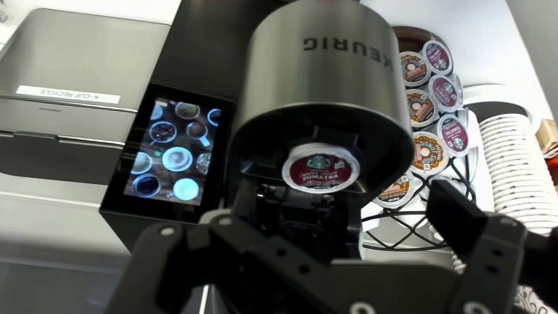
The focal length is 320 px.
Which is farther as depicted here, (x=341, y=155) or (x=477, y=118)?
(x=477, y=118)

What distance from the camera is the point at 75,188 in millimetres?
571

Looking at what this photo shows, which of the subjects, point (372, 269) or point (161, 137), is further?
point (161, 137)

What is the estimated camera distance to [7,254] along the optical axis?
51.6cm

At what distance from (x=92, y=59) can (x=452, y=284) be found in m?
0.483

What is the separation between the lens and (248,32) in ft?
1.148

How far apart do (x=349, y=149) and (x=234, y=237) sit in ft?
0.360

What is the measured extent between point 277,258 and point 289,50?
0.451 ft

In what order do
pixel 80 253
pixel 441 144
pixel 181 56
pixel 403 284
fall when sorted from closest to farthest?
pixel 403 284, pixel 181 56, pixel 441 144, pixel 80 253

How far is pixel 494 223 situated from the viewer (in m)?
0.114

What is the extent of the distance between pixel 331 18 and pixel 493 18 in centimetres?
36.5

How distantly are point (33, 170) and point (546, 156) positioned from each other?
0.814m

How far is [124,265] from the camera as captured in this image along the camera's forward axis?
1.731 ft

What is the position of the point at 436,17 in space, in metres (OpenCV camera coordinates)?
(0.213, -0.193, 0.438)

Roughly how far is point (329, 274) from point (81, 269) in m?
0.572

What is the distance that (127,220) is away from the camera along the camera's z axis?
24.2 centimetres

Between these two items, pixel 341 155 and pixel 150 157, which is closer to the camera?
pixel 341 155

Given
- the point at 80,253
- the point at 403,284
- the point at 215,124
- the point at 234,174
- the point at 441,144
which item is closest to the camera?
the point at 403,284

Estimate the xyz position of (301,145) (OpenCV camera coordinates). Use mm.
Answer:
(12, -8, 195)

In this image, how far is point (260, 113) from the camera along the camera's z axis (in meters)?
0.176

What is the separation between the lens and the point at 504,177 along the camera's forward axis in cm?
52.6

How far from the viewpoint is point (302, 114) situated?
17.7 cm

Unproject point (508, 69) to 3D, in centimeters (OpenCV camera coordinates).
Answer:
(35.8, -14.1, 50.5)
